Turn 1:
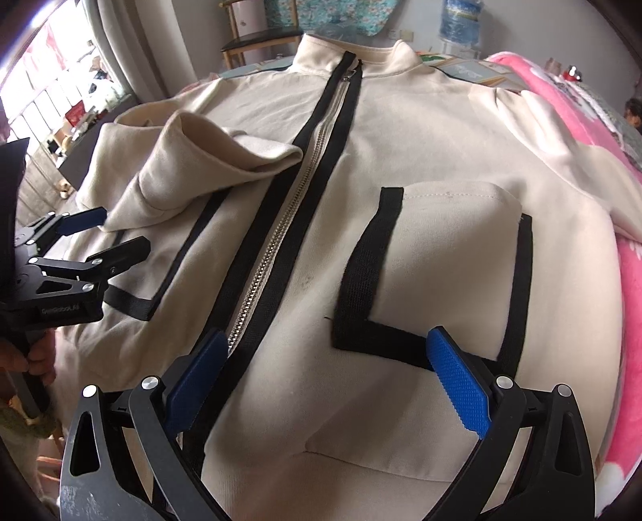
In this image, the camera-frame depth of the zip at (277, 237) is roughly 0.14 meters.
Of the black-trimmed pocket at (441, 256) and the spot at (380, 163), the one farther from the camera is the spot at (380, 163).
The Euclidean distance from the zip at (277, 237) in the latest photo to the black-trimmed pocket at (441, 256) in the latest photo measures 0.09 meters.
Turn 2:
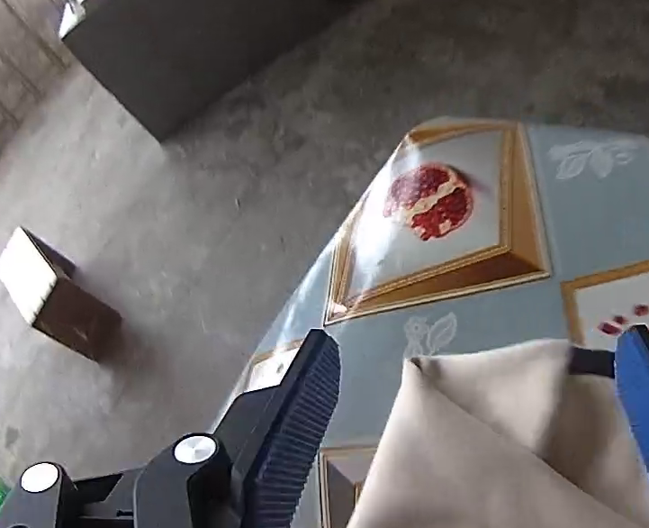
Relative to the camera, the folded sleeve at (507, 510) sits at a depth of 0.21 meters.
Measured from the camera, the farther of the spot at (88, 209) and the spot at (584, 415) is the spot at (88, 209).
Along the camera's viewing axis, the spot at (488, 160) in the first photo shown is 0.16 meters out.
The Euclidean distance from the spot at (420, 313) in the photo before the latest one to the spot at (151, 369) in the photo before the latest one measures 0.15 meters.
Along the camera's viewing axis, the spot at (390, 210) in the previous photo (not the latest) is 0.14 meters out.
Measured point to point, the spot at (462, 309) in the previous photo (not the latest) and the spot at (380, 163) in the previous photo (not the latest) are 0.11 meters apart.
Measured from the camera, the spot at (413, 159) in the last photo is 0.35 meters away.
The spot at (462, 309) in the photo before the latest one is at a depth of 0.11 meters.
